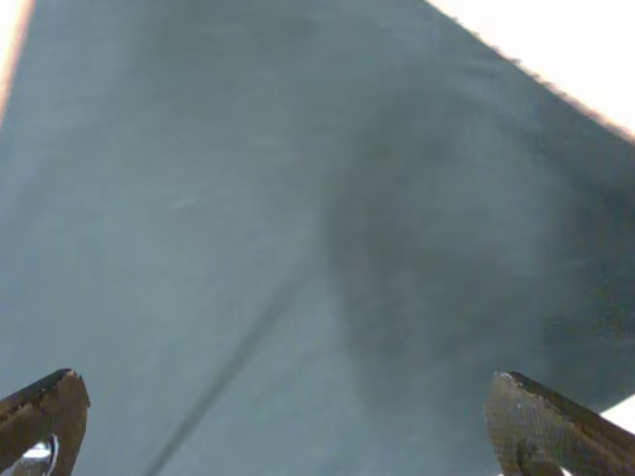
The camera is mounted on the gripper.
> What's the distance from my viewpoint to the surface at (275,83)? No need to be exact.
Depth: 199 millimeters.
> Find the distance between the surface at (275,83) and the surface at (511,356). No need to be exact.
It comes to 156 millimeters.
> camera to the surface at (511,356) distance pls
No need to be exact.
That's 181 millimeters.
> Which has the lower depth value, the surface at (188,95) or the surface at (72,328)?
That would be the surface at (188,95).
